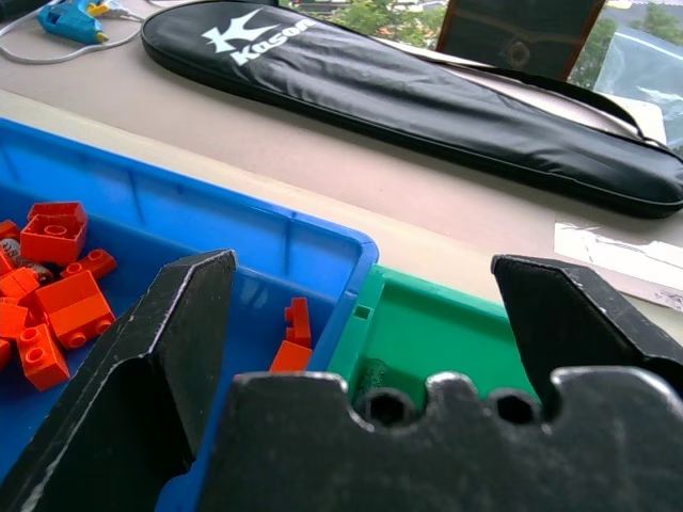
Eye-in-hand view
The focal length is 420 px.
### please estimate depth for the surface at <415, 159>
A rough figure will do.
approx. 38 centimeters

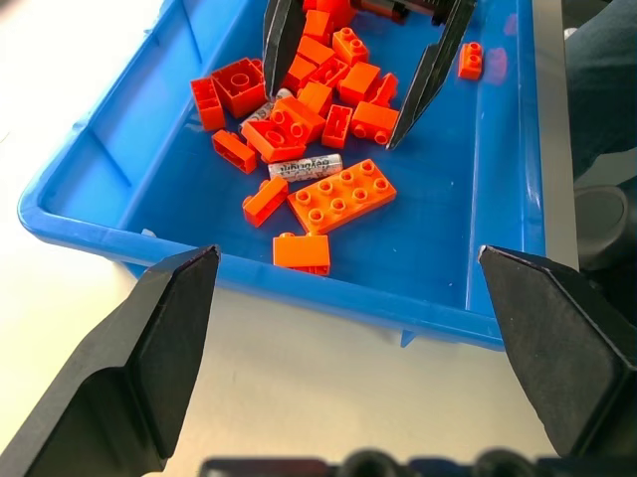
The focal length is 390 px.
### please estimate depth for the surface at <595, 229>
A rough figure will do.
approx. 34 centimeters

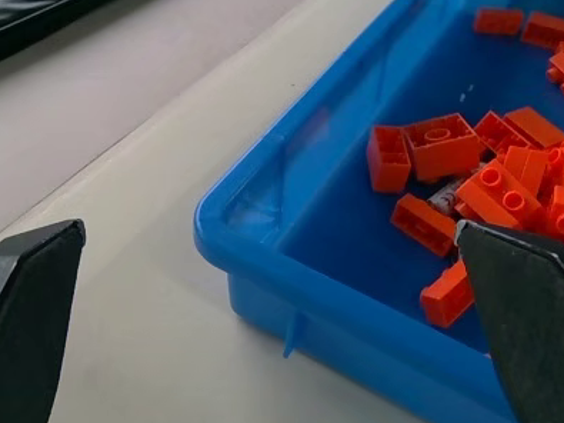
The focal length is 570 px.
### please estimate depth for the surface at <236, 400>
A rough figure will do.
approx. 19 centimeters

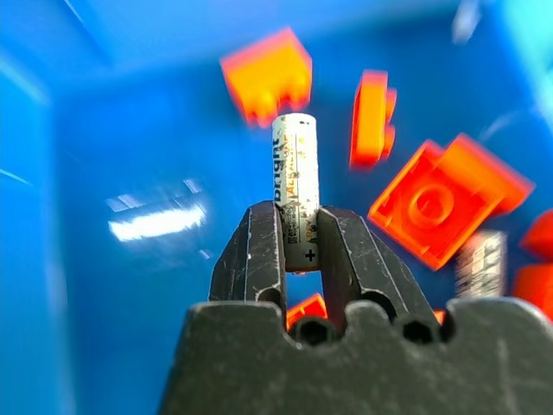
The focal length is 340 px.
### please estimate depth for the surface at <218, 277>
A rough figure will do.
approx. 7 centimeters

